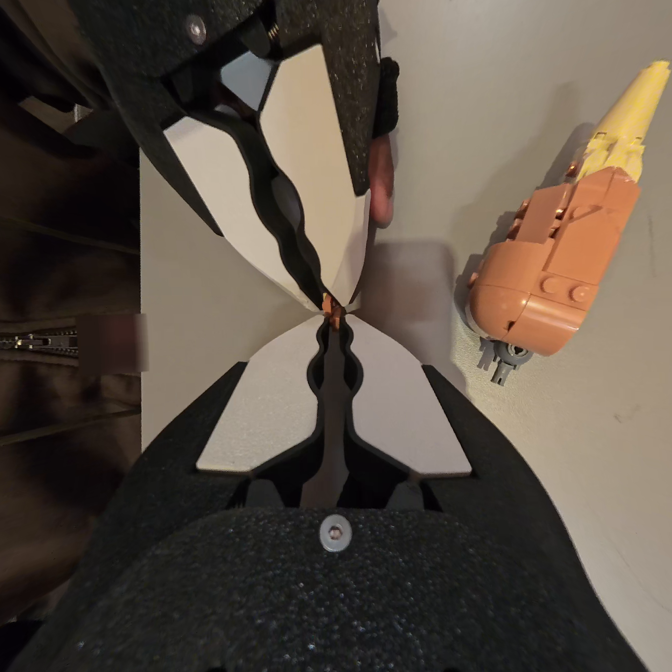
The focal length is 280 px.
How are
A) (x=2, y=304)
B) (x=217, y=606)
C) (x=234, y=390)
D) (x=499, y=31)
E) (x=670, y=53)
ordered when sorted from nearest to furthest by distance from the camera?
(x=217, y=606)
(x=234, y=390)
(x=670, y=53)
(x=499, y=31)
(x=2, y=304)

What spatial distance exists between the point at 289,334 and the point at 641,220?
0.511 ft

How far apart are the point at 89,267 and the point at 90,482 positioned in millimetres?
170

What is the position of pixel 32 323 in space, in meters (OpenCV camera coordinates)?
(-0.203, -0.008, 0.189)

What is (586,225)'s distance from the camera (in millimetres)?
87

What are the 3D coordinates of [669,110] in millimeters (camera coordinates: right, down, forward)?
(139, -94, 118)

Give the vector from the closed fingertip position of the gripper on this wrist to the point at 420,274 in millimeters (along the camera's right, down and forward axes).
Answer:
(45, -24, 3)

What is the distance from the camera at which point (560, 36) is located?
13.0 cm

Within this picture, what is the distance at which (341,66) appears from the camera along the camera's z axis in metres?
0.079

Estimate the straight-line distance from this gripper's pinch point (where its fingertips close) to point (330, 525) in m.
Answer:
0.102

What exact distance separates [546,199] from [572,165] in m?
0.020

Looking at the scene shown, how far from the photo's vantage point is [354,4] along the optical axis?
0.071 m

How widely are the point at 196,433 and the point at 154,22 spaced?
11.5 cm

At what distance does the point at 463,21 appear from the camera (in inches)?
5.64

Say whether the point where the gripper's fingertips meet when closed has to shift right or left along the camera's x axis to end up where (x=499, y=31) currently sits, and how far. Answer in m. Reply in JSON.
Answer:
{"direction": "right", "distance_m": 0.081}

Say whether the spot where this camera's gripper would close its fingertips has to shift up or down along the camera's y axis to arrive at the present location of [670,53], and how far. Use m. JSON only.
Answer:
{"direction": "up", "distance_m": 0.110}

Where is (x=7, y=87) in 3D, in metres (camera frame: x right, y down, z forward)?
(-0.264, -0.200, 0.227)

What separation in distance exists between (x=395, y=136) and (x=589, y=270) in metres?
0.120

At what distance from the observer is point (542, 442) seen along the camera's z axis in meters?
0.129

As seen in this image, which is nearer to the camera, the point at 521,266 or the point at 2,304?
the point at 521,266

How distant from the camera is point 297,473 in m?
0.071

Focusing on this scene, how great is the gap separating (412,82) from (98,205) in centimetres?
26.2

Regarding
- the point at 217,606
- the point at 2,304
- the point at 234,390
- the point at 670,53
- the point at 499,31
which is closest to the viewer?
the point at 217,606

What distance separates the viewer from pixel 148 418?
0.666 feet

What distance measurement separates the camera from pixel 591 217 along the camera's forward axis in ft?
0.282

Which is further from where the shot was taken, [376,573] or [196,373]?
[196,373]

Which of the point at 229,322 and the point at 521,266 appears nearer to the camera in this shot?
the point at 521,266
